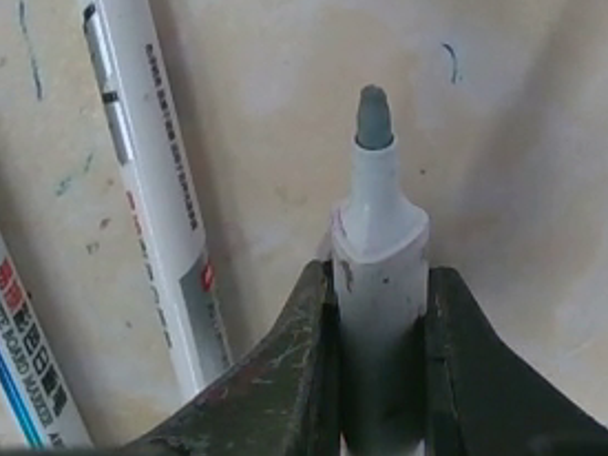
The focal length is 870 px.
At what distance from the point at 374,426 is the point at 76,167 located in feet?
0.211

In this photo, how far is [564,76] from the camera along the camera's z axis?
5.18 inches

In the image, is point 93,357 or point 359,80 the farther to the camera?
point 93,357

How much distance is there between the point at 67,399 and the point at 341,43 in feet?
0.270

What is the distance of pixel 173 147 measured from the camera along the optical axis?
5.39 inches

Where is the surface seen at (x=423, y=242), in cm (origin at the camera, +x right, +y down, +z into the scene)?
(1.7, 0.2, 11.9)

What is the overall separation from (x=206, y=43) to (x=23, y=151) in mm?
37

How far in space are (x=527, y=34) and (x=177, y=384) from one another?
8.5 cm

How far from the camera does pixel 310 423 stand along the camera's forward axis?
0.271 feet

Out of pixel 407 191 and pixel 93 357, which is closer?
pixel 407 191

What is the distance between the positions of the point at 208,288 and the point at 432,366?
0.053 m

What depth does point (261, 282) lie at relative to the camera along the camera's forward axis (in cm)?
15.5

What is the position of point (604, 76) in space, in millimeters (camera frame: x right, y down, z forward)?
(47, -24, 131)

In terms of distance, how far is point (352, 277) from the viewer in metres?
0.118

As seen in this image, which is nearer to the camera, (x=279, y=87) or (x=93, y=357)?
(x=279, y=87)

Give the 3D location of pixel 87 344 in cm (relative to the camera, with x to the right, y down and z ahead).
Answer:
(-3.8, 2.1, 16.5)

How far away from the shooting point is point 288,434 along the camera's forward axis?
80mm

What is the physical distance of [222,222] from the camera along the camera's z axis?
150mm

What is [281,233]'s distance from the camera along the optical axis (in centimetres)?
15.0

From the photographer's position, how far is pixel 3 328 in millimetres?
153

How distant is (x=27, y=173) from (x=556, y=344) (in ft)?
0.314
